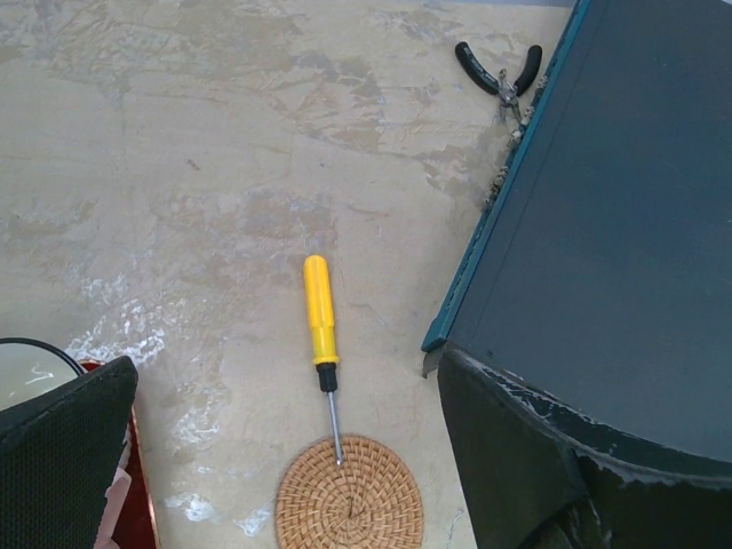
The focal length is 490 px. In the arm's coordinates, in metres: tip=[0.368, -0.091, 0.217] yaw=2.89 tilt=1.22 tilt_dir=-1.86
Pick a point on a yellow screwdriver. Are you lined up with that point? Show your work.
Yellow screwdriver: at (313, 269)
Where the gripper would land if lowered straight down: (272, 427)
Error right in the picture: about 0.025 m
Error up in the picture: about 0.110 m
Picture right, in the arm's axes = (cos(yaw), sin(yaw)) = (cos(2.89), sin(2.89)) = (-0.969, 0.249)
Picture up, in the arm's axes = (-sin(yaw), cos(yaw)) = (-0.249, -0.969)
Move = error right * picture right + error up * picture up = 0.025 * (-0.969, 0.249) + 0.110 * (-0.249, -0.969) = (-0.052, -0.100) m
Target = tip + move = (0.368, -0.091) + (-0.052, -0.100) = (0.316, -0.191) m
Distance to move = sqrt((-0.052)^2 + (-0.100)^2) = 0.113 m
Lined up (within 0.02 m)? 0.113 >= 0.02, so no
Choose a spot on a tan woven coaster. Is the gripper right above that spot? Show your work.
Tan woven coaster: at (350, 506)
Where the gripper would land if lowered straight down: (272, 427)
Error right in the picture: about 0.052 m
Error up in the picture: about -0.050 m
Picture right, in the arm's axes = (cos(yaw), sin(yaw)) = (cos(2.89), sin(2.89)) = (-0.969, 0.249)
Picture up, in the arm's axes = (-sin(yaw), cos(yaw)) = (-0.249, -0.969)
Move = error right * picture right + error up * picture up = 0.052 * (-0.969, 0.249) + (-0.050) * (-0.249, -0.969) = (-0.038, 0.061) m
Target = tip + move = (0.368, -0.091) + (-0.038, 0.061) = (0.330, -0.030) m
Distance to move = sqrt((-0.038)^2 + 0.061^2) = 0.072 m
Lined up (within 0.02 m)? 0.072 >= 0.02, so no
